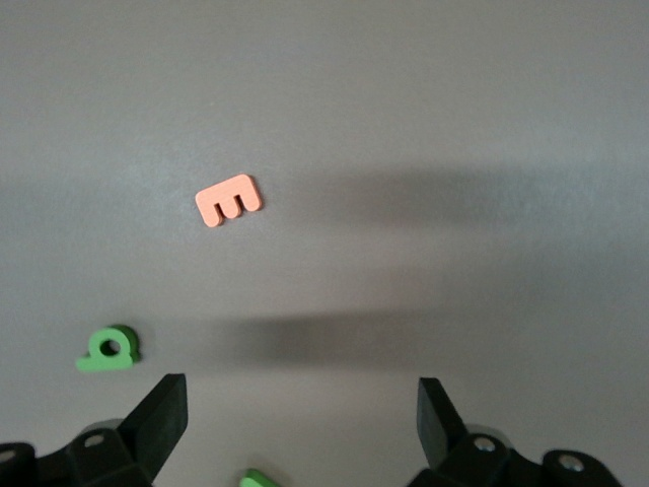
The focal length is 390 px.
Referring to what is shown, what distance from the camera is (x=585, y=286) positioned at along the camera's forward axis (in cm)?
22.2

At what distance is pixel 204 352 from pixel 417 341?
0.124m

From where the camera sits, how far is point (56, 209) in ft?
0.713

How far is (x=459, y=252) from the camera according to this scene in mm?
220

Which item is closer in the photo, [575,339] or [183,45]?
[183,45]

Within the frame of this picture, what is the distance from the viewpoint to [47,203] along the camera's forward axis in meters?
0.217

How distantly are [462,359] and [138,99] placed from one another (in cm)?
23.2

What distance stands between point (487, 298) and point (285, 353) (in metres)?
0.120

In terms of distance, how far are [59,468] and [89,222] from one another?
0.152 metres

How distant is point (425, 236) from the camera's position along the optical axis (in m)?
0.219

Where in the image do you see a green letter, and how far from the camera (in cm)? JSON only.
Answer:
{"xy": [110, 349], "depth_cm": 22.5}

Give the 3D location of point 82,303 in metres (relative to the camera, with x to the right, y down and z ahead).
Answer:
(-0.141, 0.032, 0.224)

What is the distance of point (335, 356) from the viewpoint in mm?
228

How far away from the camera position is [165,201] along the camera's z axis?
8.53 inches

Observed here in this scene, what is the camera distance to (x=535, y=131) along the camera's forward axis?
0.692 feet

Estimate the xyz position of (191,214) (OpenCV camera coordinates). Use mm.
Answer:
(-76, -18, 218)

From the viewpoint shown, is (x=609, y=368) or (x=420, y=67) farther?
(x=609, y=368)
